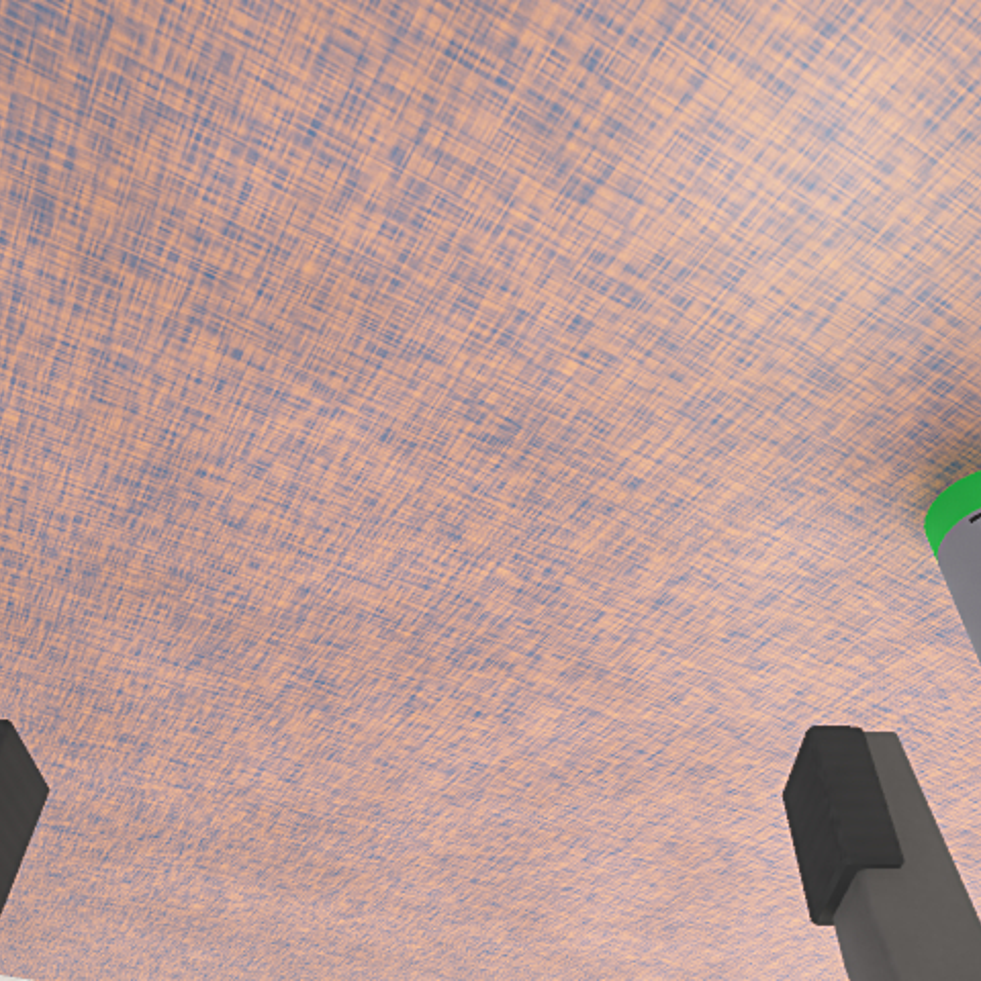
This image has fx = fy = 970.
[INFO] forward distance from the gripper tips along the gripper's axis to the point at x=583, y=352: 180 mm.
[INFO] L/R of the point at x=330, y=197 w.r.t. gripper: Left.
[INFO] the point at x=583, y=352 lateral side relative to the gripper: Right.
